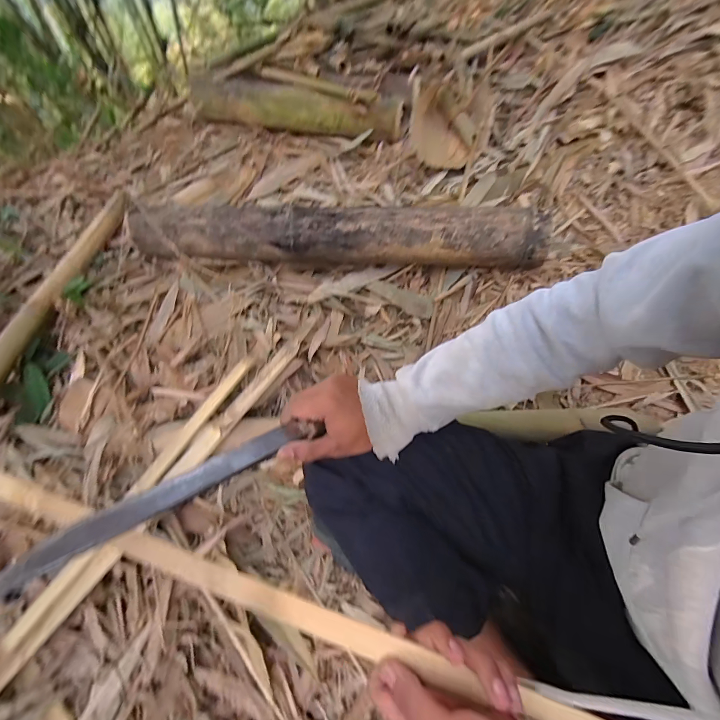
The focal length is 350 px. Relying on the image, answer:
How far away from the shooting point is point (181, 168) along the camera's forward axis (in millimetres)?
1052

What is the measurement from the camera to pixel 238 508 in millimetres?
613

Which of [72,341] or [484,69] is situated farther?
[484,69]

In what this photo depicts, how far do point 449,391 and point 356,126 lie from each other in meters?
0.978

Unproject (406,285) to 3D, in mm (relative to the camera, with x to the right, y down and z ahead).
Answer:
(105, -165, 771)

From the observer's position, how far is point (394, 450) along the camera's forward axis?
0.393 metres

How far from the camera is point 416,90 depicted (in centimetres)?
109.8

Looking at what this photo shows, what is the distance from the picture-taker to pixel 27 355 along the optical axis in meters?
0.704

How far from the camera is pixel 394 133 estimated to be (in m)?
1.041

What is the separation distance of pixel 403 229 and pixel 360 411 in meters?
0.436

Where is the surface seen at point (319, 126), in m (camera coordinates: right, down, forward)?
(-0.123, -0.717, 1.060)

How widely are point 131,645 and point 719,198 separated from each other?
4.228 ft

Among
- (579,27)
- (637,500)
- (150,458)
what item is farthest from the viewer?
(579,27)

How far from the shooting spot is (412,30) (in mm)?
1124

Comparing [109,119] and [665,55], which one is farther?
[109,119]

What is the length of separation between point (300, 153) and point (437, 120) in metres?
0.416

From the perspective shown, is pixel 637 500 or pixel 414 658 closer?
pixel 414 658

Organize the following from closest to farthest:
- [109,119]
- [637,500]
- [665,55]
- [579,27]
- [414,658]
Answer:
[414,658]
[637,500]
[665,55]
[579,27]
[109,119]

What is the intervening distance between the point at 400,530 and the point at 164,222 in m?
0.729

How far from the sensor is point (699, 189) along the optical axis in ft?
2.402

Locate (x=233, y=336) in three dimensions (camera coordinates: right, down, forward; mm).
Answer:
(-260, -49, 712)

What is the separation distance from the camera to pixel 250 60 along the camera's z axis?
116.1 cm

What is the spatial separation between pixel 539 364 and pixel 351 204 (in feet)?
2.422
